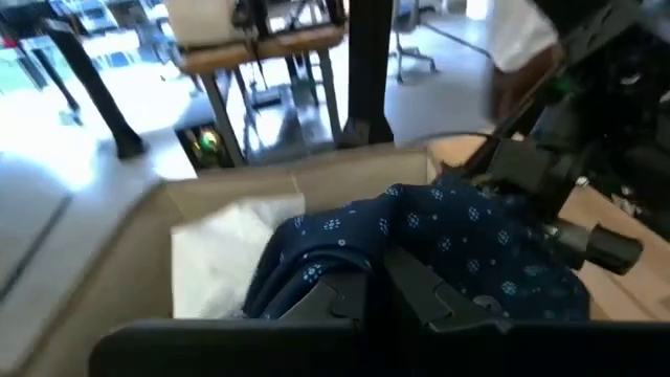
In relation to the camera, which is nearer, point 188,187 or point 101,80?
point 188,187

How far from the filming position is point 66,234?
204.5cm

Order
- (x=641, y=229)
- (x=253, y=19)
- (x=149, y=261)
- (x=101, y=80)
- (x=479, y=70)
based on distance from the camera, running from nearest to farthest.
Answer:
(x=149, y=261) → (x=641, y=229) → (x=253, y=19) → (x=101, y=80) → (x=479, y=70)

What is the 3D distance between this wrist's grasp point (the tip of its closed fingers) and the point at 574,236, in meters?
0.237

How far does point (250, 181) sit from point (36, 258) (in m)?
2.301

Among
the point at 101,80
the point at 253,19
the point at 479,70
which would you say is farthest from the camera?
the point at 479,70

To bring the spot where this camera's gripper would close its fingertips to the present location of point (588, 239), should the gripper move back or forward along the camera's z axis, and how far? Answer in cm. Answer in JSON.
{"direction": "forward", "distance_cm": 15.6}

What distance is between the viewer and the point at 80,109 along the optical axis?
3300 mm

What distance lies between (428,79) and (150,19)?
8.585ft

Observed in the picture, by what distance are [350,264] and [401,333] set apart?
0.019 meters

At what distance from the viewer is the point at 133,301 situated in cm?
27.9

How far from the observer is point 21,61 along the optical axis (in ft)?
9.754

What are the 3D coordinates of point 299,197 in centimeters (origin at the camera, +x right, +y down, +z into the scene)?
(-4.0, 0.5, 36.3)

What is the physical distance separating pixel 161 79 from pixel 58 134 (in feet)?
3.543

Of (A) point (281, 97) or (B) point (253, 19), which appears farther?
(A) point (281, 97)

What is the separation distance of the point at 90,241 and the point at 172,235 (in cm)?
207.3

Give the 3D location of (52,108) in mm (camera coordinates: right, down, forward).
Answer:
(-2861, -843, 3366)

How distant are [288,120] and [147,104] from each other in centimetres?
166.1

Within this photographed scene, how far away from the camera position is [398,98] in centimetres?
279.7

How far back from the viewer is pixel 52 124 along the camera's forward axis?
3.278 metres

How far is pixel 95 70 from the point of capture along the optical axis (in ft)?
7.865

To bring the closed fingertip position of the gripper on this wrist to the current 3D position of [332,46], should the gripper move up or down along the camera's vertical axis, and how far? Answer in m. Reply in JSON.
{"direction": "up", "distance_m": 0.709}

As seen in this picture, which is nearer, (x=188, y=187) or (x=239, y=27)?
(x=188, y=187)

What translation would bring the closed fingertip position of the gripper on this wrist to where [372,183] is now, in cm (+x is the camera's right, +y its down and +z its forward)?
(2.6, -2.8, 25.2)

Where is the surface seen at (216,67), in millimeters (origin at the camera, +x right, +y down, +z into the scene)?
(-564, -578, 1564)

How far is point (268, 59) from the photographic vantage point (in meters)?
1.614

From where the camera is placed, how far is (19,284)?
1781 millimetres
